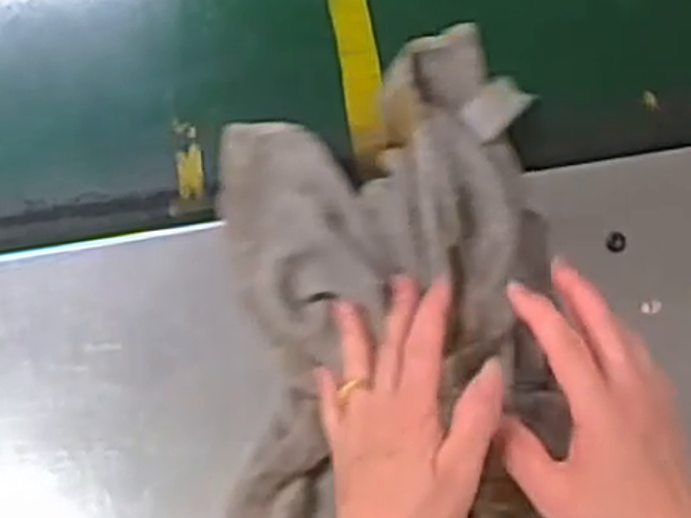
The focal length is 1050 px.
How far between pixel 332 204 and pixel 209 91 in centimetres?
11.1

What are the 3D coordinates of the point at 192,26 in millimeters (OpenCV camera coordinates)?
(-92, -143, 639)

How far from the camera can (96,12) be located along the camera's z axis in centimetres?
63.8

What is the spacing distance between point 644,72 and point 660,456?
0.250m

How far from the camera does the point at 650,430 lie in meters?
0.492

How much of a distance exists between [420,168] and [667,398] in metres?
0.182

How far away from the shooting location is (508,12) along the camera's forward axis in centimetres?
62.6

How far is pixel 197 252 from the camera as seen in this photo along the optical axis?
1.970ft

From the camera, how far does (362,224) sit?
59.1cm

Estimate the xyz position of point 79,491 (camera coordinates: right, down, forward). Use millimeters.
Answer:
(-151, 132, 625)

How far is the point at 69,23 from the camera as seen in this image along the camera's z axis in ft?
2.091

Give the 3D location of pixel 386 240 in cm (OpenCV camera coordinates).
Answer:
(2.4, -1.1, 58.9)

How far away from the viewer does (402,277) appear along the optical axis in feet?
1.885

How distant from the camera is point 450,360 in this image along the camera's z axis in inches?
22.45

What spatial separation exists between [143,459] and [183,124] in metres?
0.196

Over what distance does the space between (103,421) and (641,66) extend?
1.249 feet

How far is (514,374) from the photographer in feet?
1.894

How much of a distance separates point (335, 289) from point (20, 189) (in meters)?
0.206
